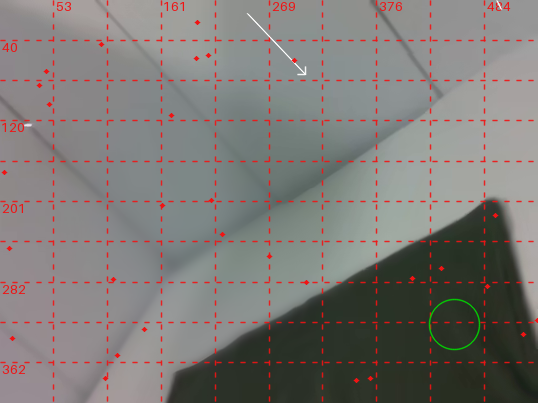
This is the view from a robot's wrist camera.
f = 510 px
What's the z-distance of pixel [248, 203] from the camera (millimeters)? 1124 mm
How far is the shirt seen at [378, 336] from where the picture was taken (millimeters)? 512 mm
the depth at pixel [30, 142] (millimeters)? 1156 mm
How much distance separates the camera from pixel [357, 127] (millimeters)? 946 mm
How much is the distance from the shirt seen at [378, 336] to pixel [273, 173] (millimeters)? 591 mm
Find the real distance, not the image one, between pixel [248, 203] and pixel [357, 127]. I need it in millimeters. 311 mm
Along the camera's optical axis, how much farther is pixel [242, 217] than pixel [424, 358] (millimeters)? 706 mm
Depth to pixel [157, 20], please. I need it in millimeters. 938 mm
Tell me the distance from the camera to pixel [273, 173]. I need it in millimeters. 1059 mm
